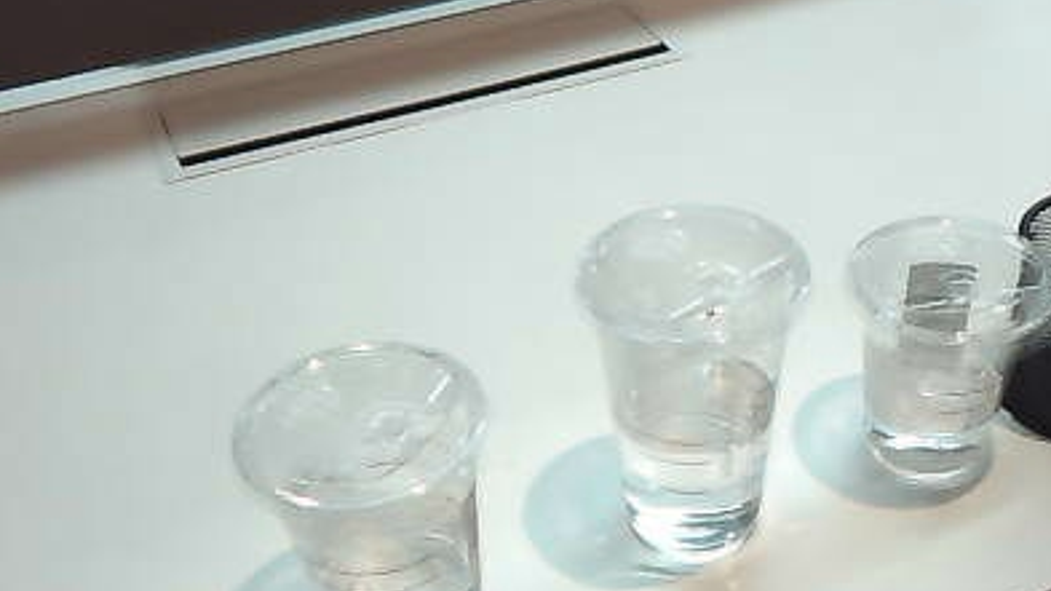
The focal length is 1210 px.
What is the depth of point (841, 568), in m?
0.571
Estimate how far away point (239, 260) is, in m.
0.762
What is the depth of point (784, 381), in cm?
66.8
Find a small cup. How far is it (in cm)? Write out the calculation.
Position in the image: (357, 445)
Opposite edges: (299, 555), (478, 448)
Size in pixels = sqrt((478 - 299)^2 + (555 - 448)^2) = 209 px
True size: about 8.1 cm
Depth = focal length * true size / size in pixels = 1210 * 8.1 / 209 = 46.9 cm
